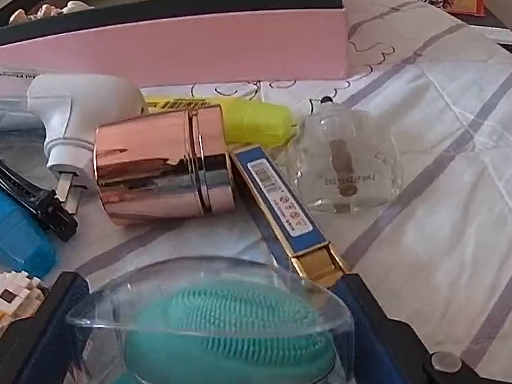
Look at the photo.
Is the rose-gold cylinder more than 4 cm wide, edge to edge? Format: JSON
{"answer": true}
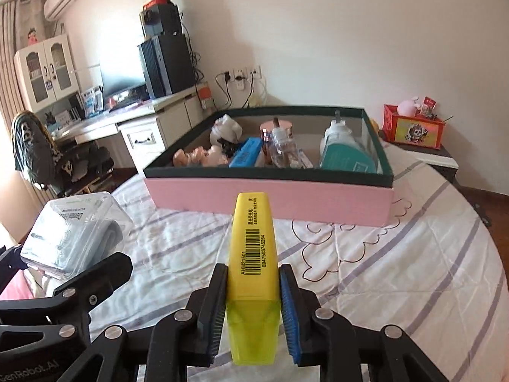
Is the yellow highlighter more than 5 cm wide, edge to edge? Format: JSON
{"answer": false}
